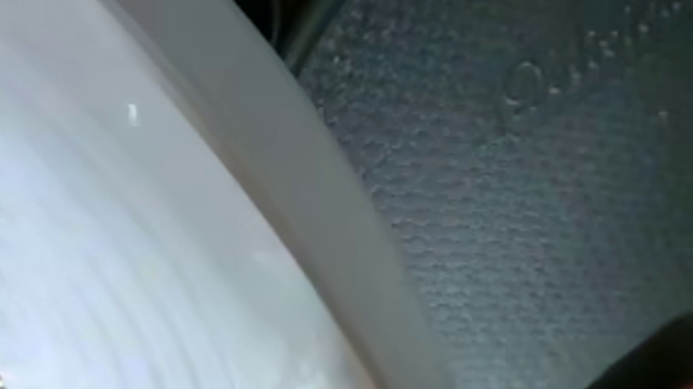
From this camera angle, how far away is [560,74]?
0.23m

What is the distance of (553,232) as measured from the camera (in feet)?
0.82

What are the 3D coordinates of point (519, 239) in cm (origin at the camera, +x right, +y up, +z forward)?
(5.5, -1.4, 24.7)

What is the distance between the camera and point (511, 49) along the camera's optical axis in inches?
8.67

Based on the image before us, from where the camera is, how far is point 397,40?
0.21 meters

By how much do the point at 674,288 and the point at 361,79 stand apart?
0.15 metres

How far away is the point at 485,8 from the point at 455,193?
2.13 inches

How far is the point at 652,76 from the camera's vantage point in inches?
9.34

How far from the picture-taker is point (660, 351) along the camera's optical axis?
289 mm

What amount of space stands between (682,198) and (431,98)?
0.343 ft

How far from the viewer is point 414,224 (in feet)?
0.77

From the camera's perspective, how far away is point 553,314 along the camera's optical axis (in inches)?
10.41

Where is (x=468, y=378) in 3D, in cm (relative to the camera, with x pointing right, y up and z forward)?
(4.2, -6.2, 26.3)

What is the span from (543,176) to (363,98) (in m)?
0.07

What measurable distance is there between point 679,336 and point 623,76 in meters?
0.12

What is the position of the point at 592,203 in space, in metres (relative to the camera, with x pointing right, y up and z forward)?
(0.080, -0.003, 0.250)

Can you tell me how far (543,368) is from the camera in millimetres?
273
